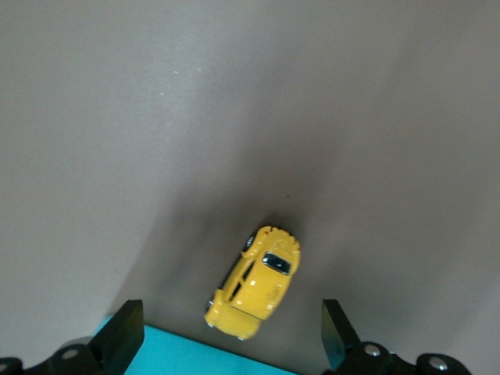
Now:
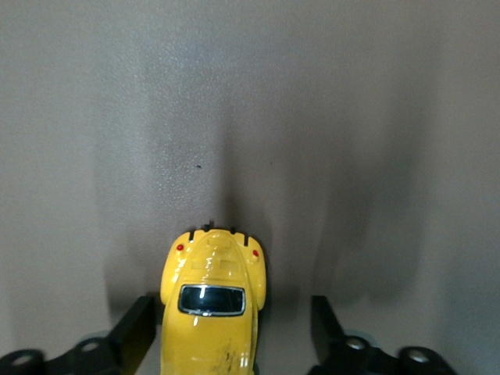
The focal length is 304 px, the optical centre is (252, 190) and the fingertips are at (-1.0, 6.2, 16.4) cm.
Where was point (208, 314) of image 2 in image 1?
[274, 268]
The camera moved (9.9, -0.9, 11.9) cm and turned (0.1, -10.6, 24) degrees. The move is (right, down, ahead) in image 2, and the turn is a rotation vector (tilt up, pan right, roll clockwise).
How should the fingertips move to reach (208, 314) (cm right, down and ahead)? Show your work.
In image 1: (274, 268)
Lens distortion: small
Corrected for the turn = (274, 268) rotated by (-0.1, 10.6, -24) degrees = (362, 243)
Disparity in x = 362 - 208 = 154 px
Pixels from centre = 362 - 252 = 110 px
Depth = (focal length * move right - pixels from centre * move ahead) / disparity = (304 * 9.9 - 110 * 11.9) / 154 = (3009.6 - 1309) / 154 = 1700.6 / 154 = 11.0 cm
Right of the camera = (x - centre x) * depth / focal length = (208 - 252) * 11.0 / 304 = -1.6 cm
Down from the camera = (y - centre y) * depth / focal length = (314 - 190) * 11.0 / 304 = 4.5 cm
From the fingertips = (right, down, depth) - fingertips = (-1.6, 4.5, 11.0) - (-1.0, 6.2, 16.4) = (-0.6, -1.7, -5.4) cm
Would the fingertips close on that exact spot? no
